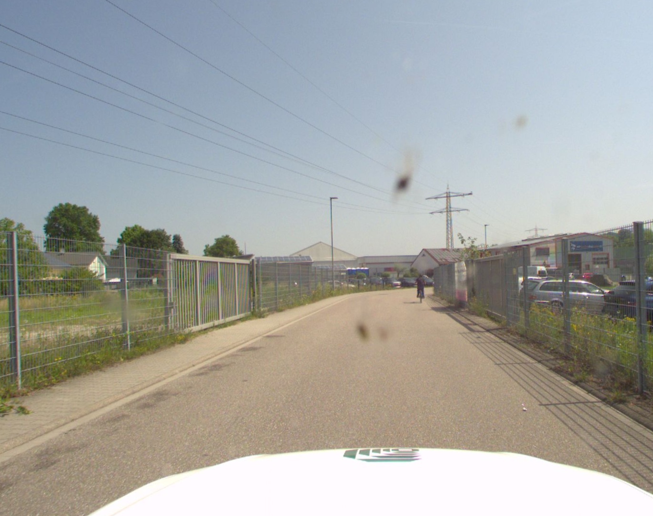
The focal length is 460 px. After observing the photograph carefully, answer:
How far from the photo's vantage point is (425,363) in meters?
7.75

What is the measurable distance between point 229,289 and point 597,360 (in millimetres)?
11300

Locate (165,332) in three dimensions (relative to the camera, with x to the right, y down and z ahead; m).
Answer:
(-3.47, 1.62, 10.56)

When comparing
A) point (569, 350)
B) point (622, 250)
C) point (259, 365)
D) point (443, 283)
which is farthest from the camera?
point (443, 283)

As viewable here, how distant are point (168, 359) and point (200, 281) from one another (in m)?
4.64

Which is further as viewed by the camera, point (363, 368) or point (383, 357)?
point (383, 357)

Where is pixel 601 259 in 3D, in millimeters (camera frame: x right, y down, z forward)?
(3965, 13, 6290)

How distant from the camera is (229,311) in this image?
1515cm

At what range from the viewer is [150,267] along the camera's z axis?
9.97 m

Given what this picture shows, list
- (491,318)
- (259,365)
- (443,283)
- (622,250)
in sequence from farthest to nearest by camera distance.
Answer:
(443,283) → (491,318) → (259,365) → (622,250)

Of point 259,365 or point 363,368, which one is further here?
point 259,365

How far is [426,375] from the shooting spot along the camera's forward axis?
6789 millimetres

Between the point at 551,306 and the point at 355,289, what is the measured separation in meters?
34.4

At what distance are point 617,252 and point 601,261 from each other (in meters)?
0.49

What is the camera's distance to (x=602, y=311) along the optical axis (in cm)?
629

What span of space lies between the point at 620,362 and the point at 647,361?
2.10 feet

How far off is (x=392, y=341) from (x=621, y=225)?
226 inches

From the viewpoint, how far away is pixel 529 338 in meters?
9.90

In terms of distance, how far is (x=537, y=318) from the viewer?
31.3 feet

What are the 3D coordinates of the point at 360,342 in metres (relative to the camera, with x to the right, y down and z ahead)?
(0.80, 1.88, 10.40)

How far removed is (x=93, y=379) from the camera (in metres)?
7.15

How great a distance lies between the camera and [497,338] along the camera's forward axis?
1062 cm

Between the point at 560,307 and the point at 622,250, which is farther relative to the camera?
the point at 560,307
